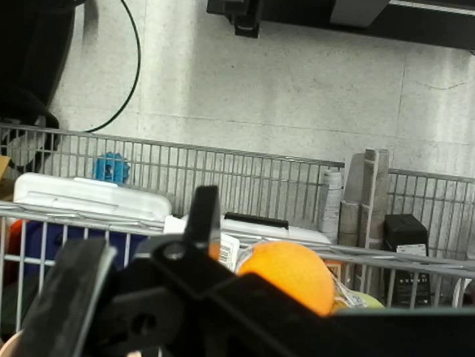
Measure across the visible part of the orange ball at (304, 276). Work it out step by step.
Physical size ≈ 7.1 cm
Endpoints: (252, 250), (334, 291)
Size in the image = √((334 − 252)² + (291 − 250)²) = 92 px
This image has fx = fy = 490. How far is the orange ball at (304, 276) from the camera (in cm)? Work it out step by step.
Depth = focal length × physical size ÷ size in the image = 490 × 7.1 ÷ 92 = 37.8 cm
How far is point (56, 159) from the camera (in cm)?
117.4
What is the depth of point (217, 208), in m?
0.142
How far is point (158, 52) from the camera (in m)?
1.165
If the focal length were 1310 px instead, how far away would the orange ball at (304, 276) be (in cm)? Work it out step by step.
Depth = focal length × physical size ÷ size in the image = 1310 × 7.1 ÷ 92 = 101.1 cm
